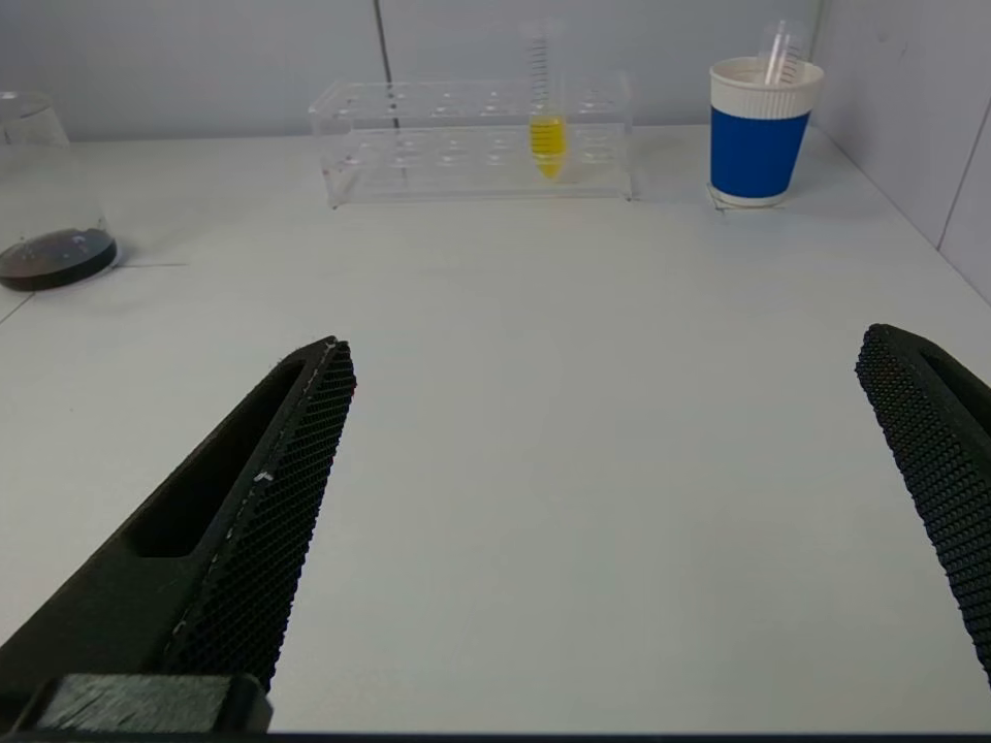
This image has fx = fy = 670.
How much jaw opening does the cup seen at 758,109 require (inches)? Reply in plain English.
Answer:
The true width of the cup seen at 758,109 is 2.5 inches.
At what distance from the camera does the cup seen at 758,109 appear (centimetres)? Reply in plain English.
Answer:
The cup seen at 758,109 sits 45.1 centimetres from the camera.
